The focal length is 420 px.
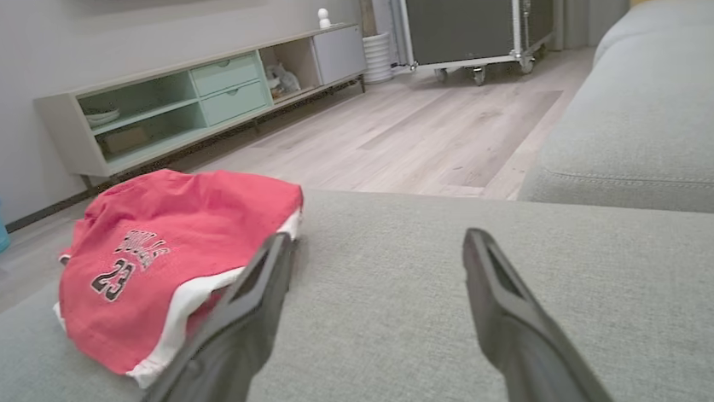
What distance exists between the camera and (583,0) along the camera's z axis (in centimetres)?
300.5

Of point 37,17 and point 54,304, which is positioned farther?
point 37,17

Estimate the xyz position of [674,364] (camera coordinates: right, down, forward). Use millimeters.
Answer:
(159, 82, 199)

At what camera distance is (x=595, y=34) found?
3045mm

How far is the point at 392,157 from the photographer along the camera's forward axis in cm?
172.8

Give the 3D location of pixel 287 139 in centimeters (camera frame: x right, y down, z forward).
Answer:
(-39.1, -34.3, 238.1)

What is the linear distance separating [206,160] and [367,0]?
183.8cm

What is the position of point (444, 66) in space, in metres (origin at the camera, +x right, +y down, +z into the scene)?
(0.557, -0.853, 2.667)

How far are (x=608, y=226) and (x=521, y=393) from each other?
0.323 m

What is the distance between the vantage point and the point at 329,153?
197.0cm

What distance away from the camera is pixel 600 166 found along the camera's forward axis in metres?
0.523

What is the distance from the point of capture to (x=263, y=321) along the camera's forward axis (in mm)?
85

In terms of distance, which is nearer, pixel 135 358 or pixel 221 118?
pixel 135 358

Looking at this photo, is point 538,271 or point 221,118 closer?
point 538,271

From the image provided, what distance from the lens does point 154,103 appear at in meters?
2.243

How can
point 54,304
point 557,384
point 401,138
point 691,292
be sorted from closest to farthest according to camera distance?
1. point 557,384
2. point 691,292
3. point 54,304
4. point 401,138

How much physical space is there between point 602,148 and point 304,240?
0.411m

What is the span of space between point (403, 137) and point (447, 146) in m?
0.274

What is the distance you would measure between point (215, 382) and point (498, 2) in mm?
2662

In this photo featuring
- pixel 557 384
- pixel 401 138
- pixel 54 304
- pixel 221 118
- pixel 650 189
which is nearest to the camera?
pixel 557 384

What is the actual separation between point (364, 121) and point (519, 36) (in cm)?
99.5

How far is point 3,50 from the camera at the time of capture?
1.758 meters

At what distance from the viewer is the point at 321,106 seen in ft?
9.877
